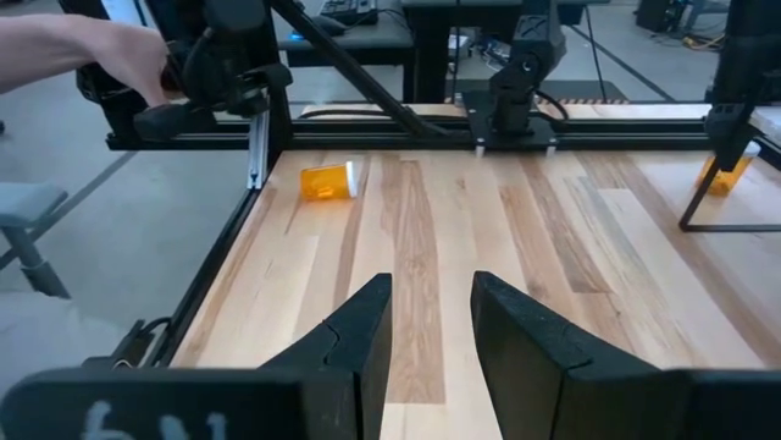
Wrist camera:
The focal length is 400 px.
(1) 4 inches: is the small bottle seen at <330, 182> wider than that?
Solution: no
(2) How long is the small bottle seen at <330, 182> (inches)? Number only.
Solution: 2.8
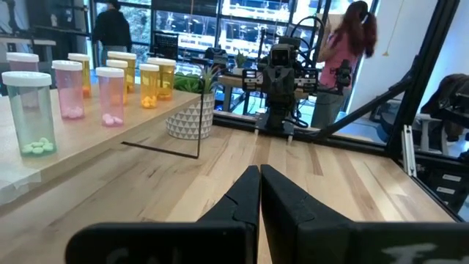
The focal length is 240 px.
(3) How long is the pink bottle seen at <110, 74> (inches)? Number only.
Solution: 2.4
